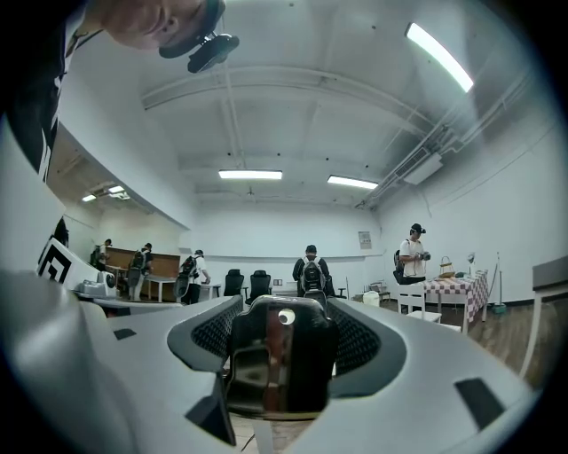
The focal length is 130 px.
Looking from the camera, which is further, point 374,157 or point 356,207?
point 356,207

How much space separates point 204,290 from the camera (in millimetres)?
2807

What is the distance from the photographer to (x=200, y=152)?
2209 mm

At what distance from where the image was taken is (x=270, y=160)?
2587 mm

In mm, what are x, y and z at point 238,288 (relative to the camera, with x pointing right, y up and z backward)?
(-1081, -1338, -2835)

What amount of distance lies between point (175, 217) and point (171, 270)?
1.518 m

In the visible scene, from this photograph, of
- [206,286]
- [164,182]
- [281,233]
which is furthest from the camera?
[281,233]

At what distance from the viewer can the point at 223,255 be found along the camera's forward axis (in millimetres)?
3067

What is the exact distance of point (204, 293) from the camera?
2.789 metres

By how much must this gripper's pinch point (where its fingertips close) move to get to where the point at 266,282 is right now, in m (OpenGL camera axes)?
(-0.424, -1.147, -2.842)

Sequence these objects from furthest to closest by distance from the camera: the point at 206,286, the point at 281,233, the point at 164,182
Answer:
the point at 281,233 > the point at 206,286 > the point at 164,182

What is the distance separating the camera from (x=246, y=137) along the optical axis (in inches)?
81.73

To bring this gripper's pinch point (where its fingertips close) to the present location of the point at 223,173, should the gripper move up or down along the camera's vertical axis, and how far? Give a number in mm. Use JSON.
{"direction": "up", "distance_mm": 1075}

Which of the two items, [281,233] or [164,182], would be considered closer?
[164,182]

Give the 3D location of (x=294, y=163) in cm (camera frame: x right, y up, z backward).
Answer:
(18.9, 144.0, -269.1)

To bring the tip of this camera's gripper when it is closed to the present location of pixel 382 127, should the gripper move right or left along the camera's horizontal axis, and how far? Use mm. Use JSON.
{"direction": "right", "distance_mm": 1765}

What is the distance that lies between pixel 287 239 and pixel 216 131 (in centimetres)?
278.2

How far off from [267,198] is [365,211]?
10.047ft

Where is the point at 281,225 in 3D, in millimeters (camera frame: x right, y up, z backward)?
(-94, 123, -3460)

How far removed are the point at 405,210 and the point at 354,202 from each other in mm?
1427

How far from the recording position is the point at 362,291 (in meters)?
3.200

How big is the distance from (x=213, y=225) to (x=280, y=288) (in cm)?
229.1

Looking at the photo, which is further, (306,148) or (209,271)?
(209,271)

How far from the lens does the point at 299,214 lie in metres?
3.604

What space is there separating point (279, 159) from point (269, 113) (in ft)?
3.153

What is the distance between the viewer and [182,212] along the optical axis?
8.569 feet

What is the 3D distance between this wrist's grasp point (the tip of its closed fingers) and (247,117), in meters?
2.548
